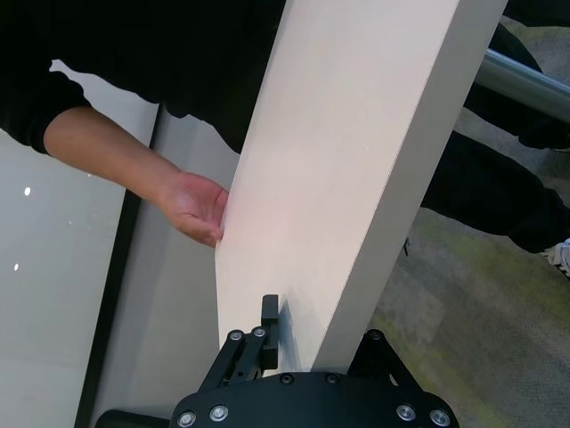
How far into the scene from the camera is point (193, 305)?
1387mm

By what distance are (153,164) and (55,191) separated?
852mm

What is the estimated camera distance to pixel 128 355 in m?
1.398

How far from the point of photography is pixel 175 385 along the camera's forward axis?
4.936ft

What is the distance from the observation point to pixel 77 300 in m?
1.258

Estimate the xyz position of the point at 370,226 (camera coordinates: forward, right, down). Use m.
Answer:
(0.117, 0.030, 0.003)

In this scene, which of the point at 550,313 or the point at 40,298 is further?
the point at 40,298

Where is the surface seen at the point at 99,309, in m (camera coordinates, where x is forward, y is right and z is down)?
(1.292, -0.676, 0.343)

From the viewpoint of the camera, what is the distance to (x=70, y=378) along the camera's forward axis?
1.359m

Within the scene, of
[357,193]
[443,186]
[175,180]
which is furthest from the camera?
[443,186]

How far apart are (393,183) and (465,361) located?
42.28 inches

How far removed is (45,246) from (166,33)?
0.999 metres

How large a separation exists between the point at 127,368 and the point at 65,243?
588mm

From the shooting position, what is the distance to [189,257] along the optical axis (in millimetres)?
1314

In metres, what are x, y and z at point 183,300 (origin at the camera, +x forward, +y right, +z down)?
(1.369, -0.381, 0.323)

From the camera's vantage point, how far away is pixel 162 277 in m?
1.316

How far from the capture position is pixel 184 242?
1294 millimetres

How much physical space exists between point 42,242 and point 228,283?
3.689 ft

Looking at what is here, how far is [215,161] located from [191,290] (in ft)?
1.676

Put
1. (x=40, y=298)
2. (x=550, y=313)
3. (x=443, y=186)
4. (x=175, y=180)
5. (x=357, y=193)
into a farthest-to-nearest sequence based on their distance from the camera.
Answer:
(x=40, y=298), (x=550, y=313), (x=443, y=186), (x=175, y=180), (x=357, y=193)

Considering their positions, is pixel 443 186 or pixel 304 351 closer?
pixel 304 351

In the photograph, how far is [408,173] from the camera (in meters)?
0.112

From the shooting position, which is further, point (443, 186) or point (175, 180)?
point (443, 186)
